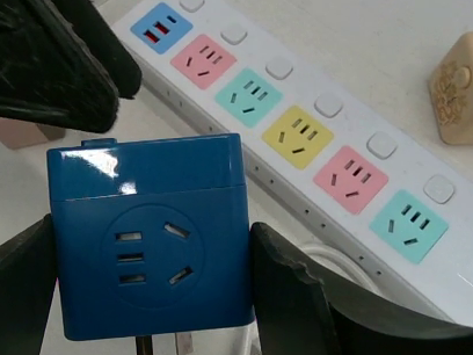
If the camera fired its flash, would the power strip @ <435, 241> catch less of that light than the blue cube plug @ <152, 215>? yes
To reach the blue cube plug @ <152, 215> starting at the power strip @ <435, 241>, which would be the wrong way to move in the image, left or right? right
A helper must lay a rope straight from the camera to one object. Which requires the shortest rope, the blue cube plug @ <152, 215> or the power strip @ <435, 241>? the blue cube plug
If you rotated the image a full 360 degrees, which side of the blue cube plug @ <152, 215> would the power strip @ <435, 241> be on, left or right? right
